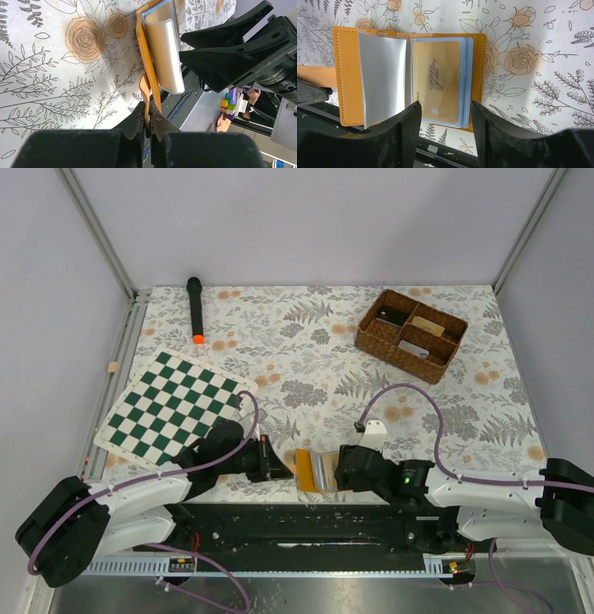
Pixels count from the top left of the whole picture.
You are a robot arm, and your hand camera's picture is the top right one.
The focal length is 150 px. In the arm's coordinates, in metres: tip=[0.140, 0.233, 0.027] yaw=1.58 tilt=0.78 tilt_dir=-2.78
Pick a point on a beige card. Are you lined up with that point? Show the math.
Beige card: at (436, 77)
Going straight down, the gripper lands at: (448, 102)
Error right in the picture ≈ -0.014 m
Error up in the picture ≈ 0.025 m
Picture right, in the arm's axes = (cos(yaw), sin(yaw)) = (cos(1.58), sin(1.58)) = (-0.009, 1.000)
Picture up, in the arm's axes = (-sin(yaw), cos(yaw)) = (-1.000, -0.009)
Move = error right × picture right + error up × picture up = -0.014 × (-0.009, 1.000) + 0.025 × (-1.000, -0.009) = (-0.025, -0.014) m
Goal = tip + move = (0.140, 0.233) + (-0.025, -0.014) = (0.115, 0.219) m
Length of the move = √((-0.025)² + (-0.014)²) = 0.029 m
Lined up (within 0.02 m)? 0.029 ≥ 0.02, so no
